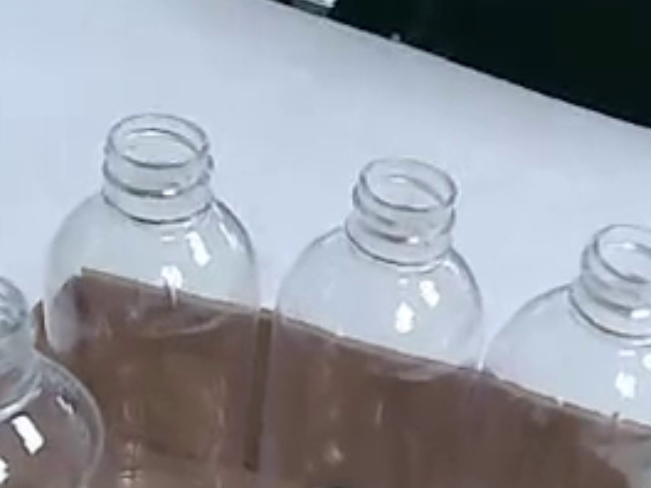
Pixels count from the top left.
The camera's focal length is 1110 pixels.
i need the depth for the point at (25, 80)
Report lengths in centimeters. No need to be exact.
about 49 centimeters

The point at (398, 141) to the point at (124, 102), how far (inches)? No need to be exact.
about 5 inches

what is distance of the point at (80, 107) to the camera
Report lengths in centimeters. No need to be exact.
about 48 centimeters

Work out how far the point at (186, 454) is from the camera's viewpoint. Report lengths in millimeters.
about 309 millimeters

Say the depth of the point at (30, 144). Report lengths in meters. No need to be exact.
about 0.45 meters

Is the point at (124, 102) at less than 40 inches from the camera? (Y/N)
Y

